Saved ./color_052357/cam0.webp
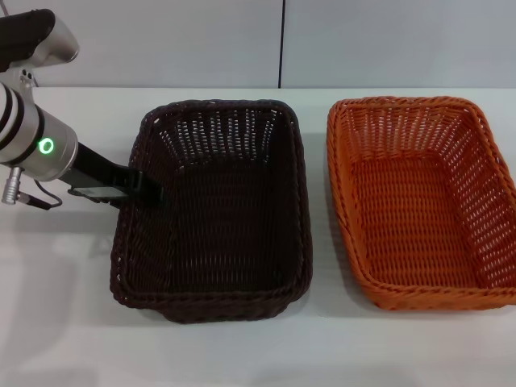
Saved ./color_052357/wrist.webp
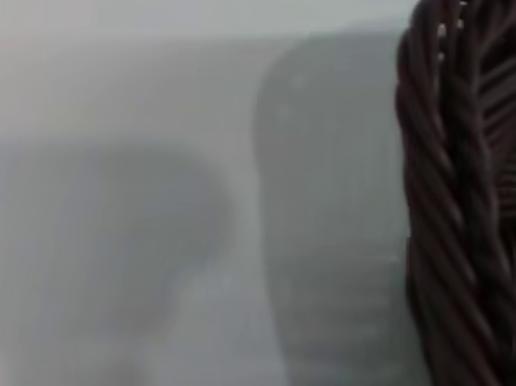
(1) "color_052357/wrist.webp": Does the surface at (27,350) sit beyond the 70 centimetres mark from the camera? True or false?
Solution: False
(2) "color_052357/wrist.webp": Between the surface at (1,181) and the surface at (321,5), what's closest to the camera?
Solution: The surface at (1,181)
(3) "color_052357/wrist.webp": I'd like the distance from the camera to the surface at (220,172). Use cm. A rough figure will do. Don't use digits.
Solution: Thirty-two centimetres
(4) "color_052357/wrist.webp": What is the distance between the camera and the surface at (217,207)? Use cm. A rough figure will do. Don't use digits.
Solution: Thirty-two centimetres
